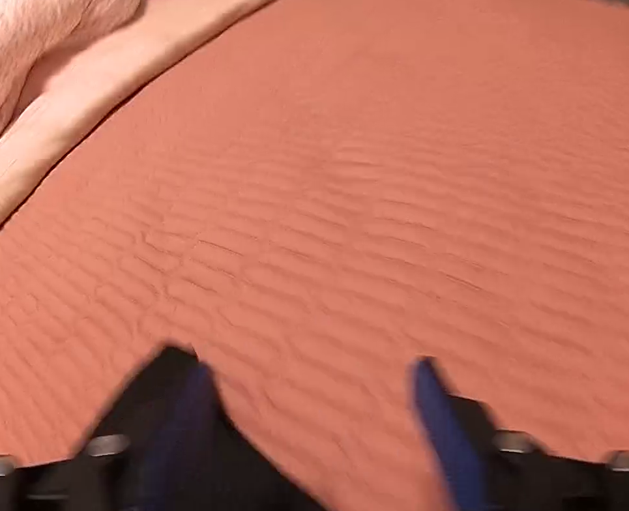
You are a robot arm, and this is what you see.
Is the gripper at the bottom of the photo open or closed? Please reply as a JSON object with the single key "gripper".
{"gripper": "open"}

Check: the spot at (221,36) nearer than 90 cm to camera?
yes

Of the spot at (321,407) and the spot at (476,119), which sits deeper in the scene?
spot at (476,119)

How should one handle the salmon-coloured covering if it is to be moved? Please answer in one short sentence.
Pinch a fold of it gently and lift slowly to avoid snagging the surface.

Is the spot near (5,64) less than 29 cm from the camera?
no

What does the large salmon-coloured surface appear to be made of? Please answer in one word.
Fabric

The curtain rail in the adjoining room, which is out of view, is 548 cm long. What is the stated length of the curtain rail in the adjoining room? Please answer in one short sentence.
The curtain rail is stated to be 548 cm long.

